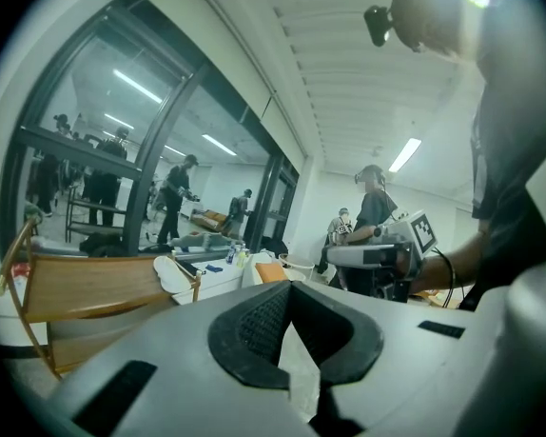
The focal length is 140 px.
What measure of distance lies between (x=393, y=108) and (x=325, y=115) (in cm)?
112.3

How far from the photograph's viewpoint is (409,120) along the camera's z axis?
1.338m

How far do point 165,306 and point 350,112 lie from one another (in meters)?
3.064

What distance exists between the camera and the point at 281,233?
125.78 inches

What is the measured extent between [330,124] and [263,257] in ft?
8.488

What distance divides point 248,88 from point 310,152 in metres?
2.140

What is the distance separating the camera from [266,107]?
5.070 feet

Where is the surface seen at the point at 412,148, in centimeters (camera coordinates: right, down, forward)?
(206.8, -106.0, 144.9)

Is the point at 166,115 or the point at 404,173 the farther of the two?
the point at 404,173

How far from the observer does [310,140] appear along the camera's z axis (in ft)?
8.357

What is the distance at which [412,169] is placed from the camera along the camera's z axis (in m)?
2.329

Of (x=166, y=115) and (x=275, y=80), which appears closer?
(x=166, y=115)

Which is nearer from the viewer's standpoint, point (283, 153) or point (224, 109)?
point (224, 109)

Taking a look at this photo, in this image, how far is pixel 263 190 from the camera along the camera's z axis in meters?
2.388

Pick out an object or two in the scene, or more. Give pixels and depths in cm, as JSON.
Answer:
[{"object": "shelf-top slipper", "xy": [173, 274], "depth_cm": 50.9}]

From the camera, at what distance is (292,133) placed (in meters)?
2.358

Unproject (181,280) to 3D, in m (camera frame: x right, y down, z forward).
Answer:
(-0.363, 0.242, 0.502)

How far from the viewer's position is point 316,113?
2.121 metres
